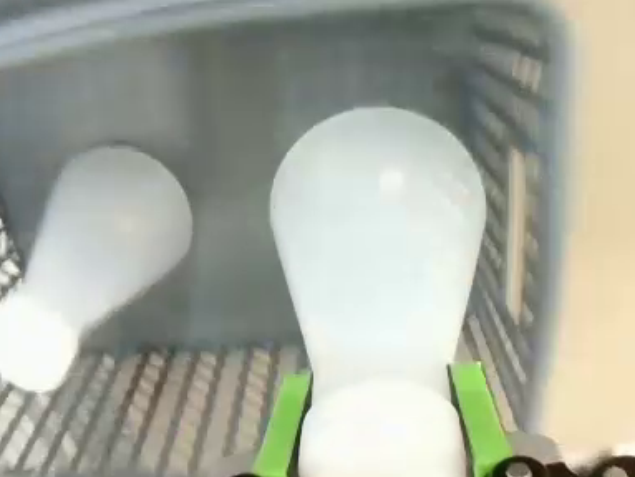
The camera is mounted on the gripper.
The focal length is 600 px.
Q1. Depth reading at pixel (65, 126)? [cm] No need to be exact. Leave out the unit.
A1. 32

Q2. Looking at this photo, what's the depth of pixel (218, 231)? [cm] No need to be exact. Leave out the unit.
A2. 34

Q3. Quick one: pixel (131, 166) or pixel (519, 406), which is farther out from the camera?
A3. pixel (131, 166)

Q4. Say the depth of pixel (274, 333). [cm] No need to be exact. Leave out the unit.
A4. 38

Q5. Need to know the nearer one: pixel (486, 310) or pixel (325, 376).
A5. pixel (325, 376)

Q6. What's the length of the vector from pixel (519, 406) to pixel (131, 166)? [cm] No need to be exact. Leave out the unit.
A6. 23

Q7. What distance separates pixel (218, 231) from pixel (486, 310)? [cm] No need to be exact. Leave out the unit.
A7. 16

